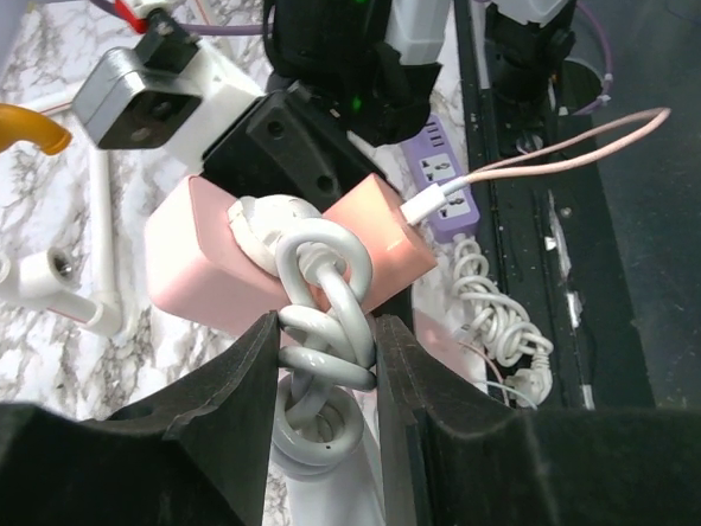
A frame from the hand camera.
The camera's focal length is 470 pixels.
Is the pink block at x=208, y=258 less than 10 centimeters out from the lens?
Answer: no
If I'm looking through this camera, how far away is the white USB plug at x=427, y=205? (Unit: centimetres)
Answer: 17.8 centimeters
Range to the point at x=244, y=313? (Unit: centimetres)
Answer: 15.5 centimeters
